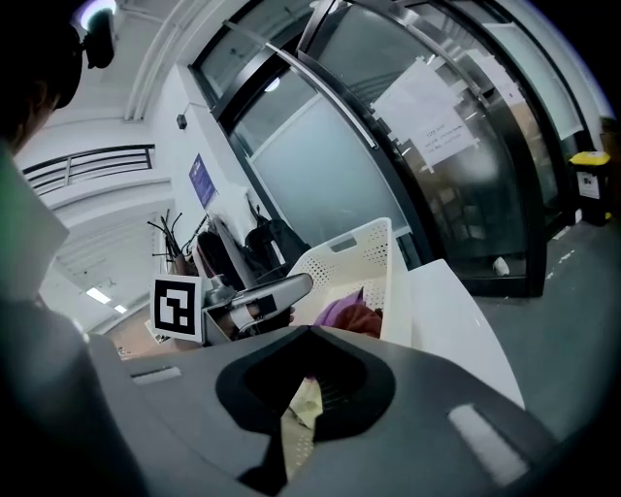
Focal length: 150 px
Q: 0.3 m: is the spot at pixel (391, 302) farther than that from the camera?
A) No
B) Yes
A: A) No
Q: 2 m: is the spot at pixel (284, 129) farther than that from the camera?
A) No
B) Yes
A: A) No
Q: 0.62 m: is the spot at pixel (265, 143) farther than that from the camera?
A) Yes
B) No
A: A) Yes
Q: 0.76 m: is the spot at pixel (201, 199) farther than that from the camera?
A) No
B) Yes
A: B) Yes
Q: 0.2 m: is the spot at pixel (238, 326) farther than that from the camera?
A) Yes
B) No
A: B) No
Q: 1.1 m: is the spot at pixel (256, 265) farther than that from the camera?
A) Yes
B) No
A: B) No
